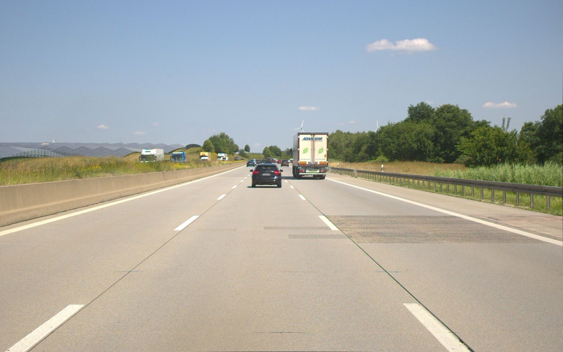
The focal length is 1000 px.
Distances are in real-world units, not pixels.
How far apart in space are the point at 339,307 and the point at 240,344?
2370 millimetres

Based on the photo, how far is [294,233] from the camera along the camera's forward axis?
21.2 m

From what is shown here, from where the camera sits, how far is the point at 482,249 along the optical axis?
58.3 feet

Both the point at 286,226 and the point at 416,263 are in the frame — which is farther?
the point at 286,226

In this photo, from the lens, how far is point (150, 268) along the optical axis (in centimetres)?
1421

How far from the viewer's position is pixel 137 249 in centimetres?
1719

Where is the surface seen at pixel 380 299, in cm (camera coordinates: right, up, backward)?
(112, -140, -1115)

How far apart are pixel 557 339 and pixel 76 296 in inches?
211

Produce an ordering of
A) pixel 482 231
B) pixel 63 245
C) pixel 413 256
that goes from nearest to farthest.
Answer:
pixel 413 256 → pixel 63 245 → pixel 482 231

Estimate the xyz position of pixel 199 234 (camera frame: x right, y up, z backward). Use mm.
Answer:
(-1645, -1274, -20685)

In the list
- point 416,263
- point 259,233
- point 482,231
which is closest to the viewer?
point 416,263

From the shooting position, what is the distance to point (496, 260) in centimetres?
1574

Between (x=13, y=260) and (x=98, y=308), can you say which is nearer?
(x=98, y=308)

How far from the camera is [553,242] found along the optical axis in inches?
760

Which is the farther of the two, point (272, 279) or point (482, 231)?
point (482, 231)

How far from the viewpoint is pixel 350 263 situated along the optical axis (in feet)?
49.5

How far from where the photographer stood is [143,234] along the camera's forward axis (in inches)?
823

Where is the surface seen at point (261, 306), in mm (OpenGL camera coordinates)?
(-195, -1410, -10622)

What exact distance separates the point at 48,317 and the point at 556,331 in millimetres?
4816

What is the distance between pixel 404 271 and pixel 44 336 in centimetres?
656

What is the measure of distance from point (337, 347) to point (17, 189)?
17712 mm

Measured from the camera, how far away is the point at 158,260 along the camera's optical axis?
50.4ft

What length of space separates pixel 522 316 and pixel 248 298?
2.99 metres
